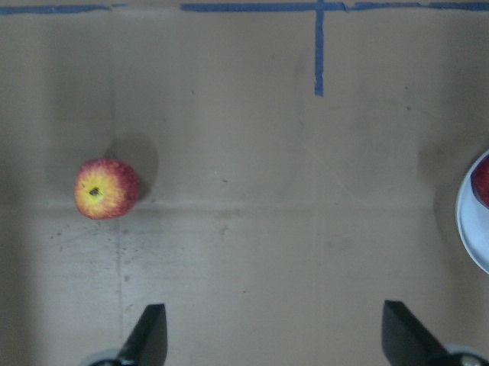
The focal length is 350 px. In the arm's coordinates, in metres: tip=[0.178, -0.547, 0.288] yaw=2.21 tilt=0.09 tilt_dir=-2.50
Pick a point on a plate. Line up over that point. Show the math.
Plate: at (471, 213)
Where the gripper would land: (258, 227)
Gap right in the picture ≈ 0.258 m
Gap up in the picture ≈ 0.012 m
Picture right, in the arm's axes = (cos(yaw), sin(yaw)) = (cos(2.21), sin(2.21)) = (-0.597, 0.803)
Picture up, in the arm's axes = (-sin(yaw), cos(yaw)) = (-0.803, -0.597)
Move = gap right × picture right + gap up × picture up = 0.258 × (-0.597, 0.803) + 0.012 × (-0.803, -0.597) = (-0.164, 0.200) m
Goal = tip + move = (0.178, -0.547) + (-0.164, 0.200) = (0.014, -0.347) m
Length of the move = √((-0.164)² + 0.200²) = 0.259 m
Lined up before the move (within 0.02 m)? 0.259 ≥ 0.02, so no
